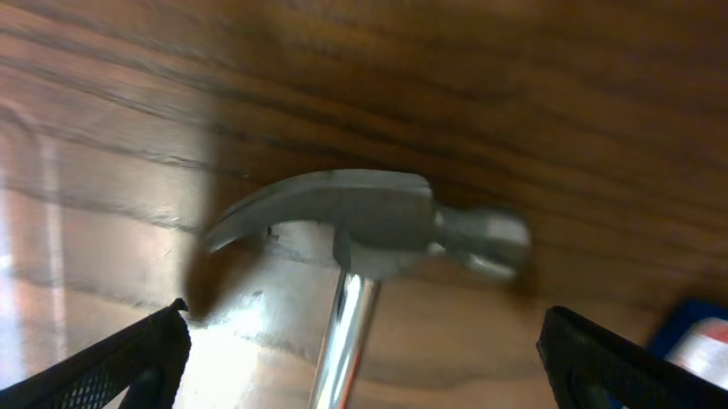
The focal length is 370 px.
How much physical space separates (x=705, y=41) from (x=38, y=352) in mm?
182

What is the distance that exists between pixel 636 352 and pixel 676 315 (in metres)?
0.05

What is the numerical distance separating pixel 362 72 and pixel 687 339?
0.369 feet

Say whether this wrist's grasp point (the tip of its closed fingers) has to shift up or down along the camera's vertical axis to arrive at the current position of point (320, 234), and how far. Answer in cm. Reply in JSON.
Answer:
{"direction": "up", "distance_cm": 2.7}

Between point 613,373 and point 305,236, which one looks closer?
point 613,373

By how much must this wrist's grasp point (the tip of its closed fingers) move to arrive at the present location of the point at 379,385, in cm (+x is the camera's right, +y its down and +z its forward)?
(0.6, 2.0, 1.6)

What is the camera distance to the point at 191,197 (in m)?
0.09

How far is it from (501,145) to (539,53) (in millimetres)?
20

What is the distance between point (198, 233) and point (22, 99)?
46 mm

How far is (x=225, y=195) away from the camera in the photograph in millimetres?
87

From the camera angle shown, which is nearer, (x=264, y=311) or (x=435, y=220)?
(x=435, y=220)

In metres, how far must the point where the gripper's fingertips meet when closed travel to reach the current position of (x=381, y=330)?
0.01

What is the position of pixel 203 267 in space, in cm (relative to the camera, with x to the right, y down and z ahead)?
(-4.1, 1.7, 9.5)

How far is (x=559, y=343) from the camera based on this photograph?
8.4 cm

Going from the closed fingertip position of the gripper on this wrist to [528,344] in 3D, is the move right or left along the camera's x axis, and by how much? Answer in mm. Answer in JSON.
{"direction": "right", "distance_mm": 48}

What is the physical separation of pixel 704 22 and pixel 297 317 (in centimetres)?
11.3

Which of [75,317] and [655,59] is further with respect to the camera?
[75,317]

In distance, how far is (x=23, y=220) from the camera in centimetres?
8.9

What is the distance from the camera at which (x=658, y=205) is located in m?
0.09

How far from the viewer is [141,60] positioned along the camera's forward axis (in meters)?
0.08

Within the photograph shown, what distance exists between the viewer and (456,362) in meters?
0.11

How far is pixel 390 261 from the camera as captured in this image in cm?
7.8

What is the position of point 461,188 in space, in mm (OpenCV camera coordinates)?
(24, -4, 87)

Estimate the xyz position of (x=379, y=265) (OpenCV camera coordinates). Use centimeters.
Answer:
(0.4, 1.3, 7.9)

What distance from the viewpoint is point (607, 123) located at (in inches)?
3.19
